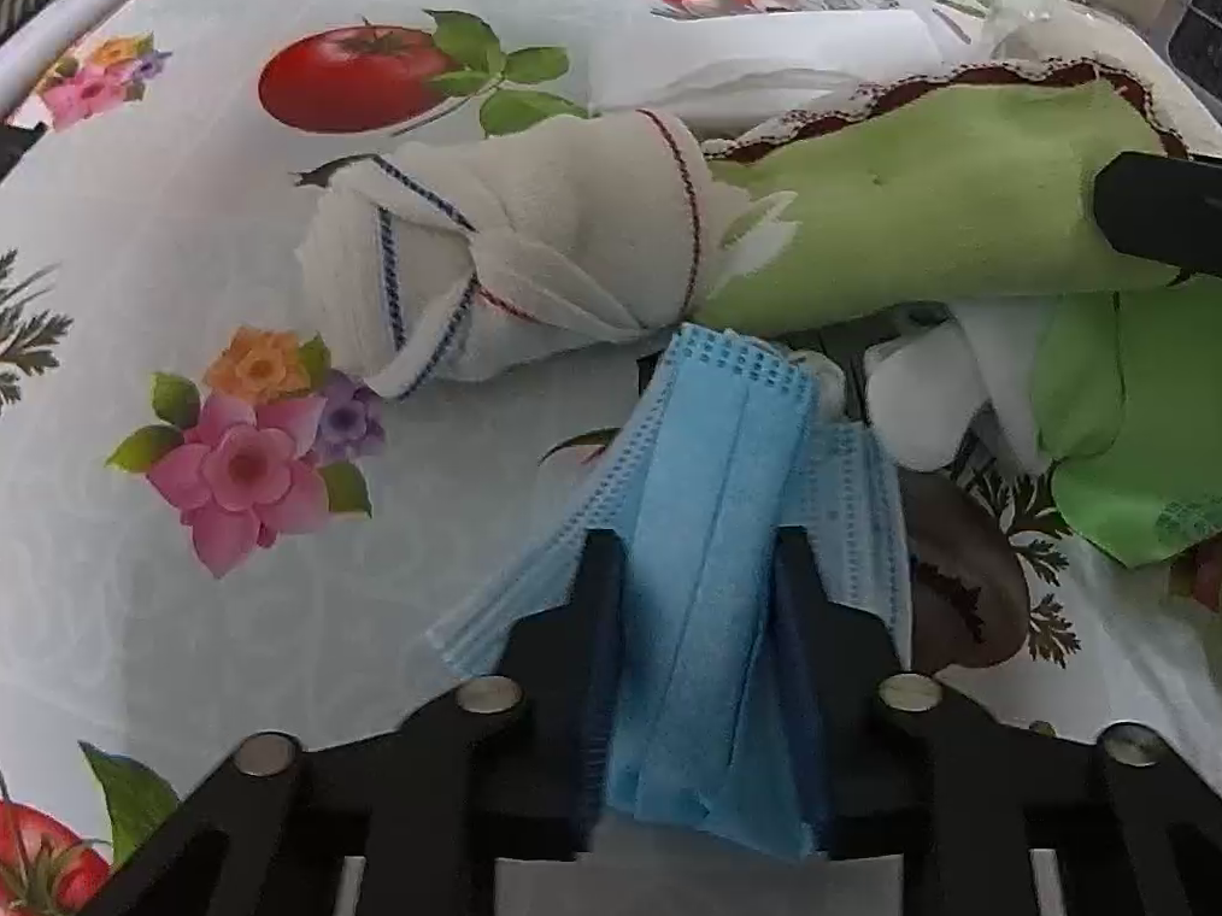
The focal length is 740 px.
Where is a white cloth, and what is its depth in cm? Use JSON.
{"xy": [447, 262], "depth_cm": 12.0}
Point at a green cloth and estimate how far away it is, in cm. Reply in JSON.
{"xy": [1176, 403], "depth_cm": 14.1}
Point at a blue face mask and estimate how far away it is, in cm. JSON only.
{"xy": [722, 457], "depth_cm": 11.1}
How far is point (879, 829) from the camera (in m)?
0.063
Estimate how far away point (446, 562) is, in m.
0.126
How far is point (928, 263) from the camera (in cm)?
14.0
